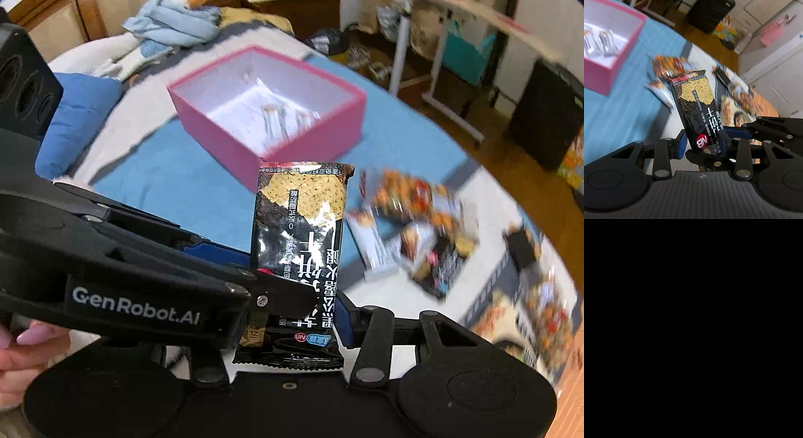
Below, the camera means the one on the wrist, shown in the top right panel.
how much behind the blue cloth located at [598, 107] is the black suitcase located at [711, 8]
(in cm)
92.1 centimetres behind.
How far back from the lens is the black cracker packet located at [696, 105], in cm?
Roughly 14.5 centimetres from the viewpoint.
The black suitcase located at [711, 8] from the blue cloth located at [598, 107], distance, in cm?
The distance is about 146.2 centimetres.
